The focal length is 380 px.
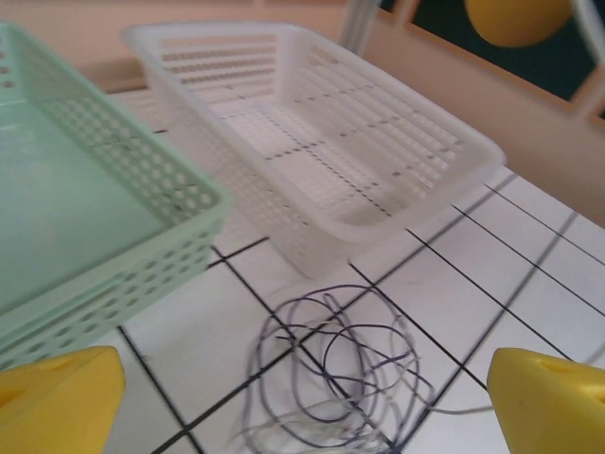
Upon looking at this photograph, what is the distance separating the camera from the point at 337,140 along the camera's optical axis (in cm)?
51.2

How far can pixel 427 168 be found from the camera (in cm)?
44.0

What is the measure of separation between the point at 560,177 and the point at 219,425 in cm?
63.0

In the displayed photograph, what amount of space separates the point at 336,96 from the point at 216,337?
0.364 metres

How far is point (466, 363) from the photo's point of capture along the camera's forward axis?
31.6 centimetres

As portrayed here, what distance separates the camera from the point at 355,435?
0.832 ft

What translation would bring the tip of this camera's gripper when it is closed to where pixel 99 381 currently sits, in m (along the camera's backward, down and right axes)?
(0.008, 0.001, -0.048)

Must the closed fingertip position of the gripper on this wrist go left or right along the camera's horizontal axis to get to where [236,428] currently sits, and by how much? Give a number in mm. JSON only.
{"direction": "left", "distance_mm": 43}

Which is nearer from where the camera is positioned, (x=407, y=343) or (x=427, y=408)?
(x=427, y=408)

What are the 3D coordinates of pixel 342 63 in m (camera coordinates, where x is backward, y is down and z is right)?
(-0.485, -0.215, 0.055)

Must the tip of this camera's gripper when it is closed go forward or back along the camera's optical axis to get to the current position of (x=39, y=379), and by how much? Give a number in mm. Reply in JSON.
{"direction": "back", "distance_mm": 20}

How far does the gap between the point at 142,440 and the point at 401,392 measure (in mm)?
183

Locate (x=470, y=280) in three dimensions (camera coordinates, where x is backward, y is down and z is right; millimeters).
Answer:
(-392, 54, 179)

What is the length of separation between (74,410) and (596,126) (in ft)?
2.301

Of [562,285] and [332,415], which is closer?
[332,415]

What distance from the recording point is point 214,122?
0.958 ft

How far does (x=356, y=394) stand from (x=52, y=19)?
19.72 inches

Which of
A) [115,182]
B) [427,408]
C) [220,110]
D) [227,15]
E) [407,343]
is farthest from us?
[227,15]

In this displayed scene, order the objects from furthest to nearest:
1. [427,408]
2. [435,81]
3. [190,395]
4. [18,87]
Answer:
[435,81] → [18,87] → [427,408] → [190,395]

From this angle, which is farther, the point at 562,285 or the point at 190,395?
the point at 562,285

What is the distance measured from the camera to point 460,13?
2.048ft

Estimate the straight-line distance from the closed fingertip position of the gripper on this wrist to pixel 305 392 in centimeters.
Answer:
19.2

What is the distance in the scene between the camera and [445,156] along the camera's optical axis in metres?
0.423

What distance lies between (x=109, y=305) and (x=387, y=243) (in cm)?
27.1

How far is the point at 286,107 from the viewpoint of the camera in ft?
1.814

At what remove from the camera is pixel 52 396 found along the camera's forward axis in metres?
0.070

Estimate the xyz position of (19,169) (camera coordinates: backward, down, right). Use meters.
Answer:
(-0.345, -0.055, -0.262)
